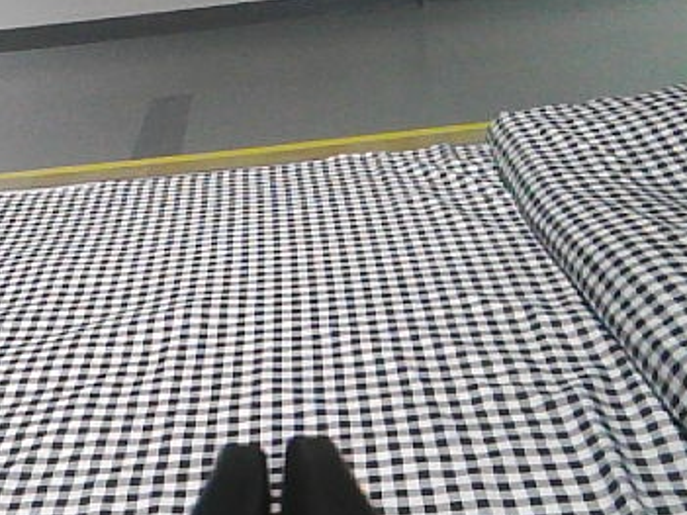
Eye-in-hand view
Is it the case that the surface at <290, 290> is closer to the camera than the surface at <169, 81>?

Yep.

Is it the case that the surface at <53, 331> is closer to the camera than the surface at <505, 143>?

Yep.

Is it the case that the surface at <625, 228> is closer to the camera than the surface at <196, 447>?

Nope.

